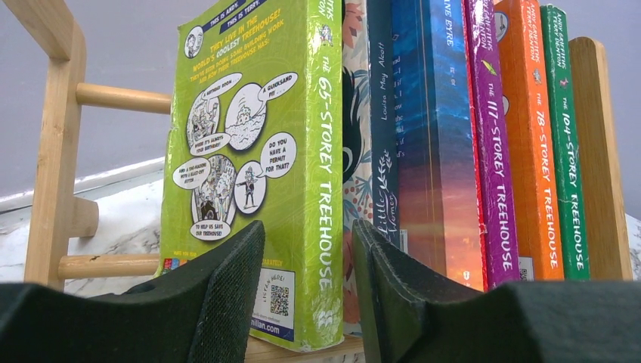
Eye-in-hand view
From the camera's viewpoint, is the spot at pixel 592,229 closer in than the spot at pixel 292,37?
No.
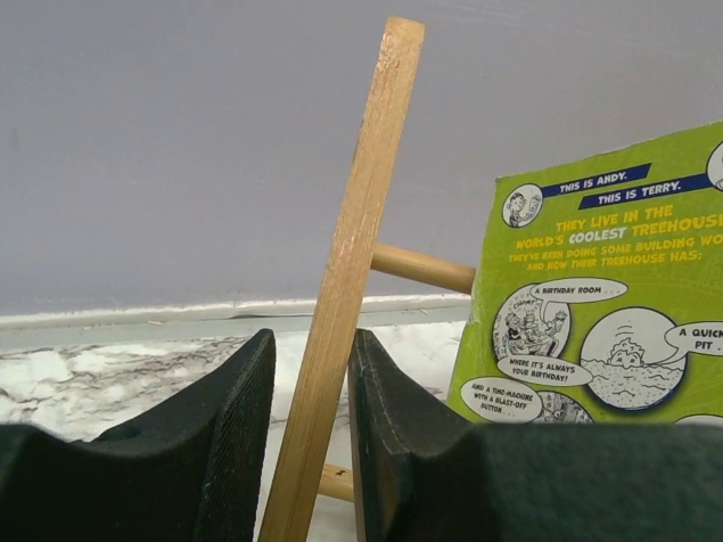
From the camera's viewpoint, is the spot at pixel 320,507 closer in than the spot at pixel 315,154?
Yes.
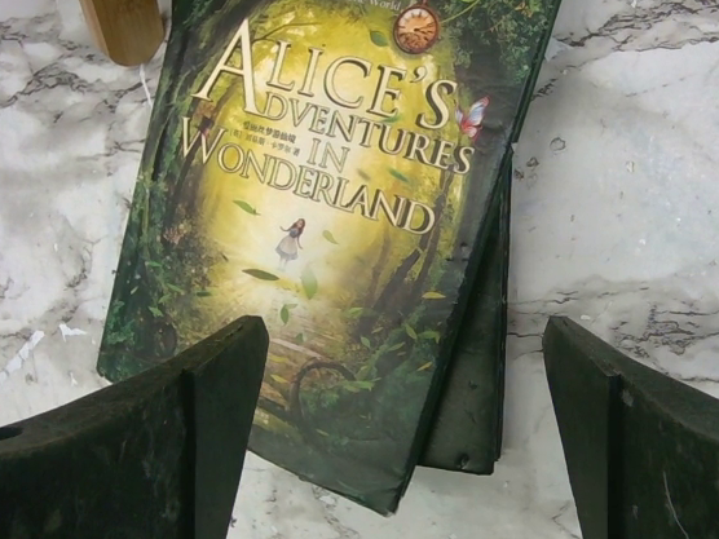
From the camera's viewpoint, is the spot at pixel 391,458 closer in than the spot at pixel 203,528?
No.
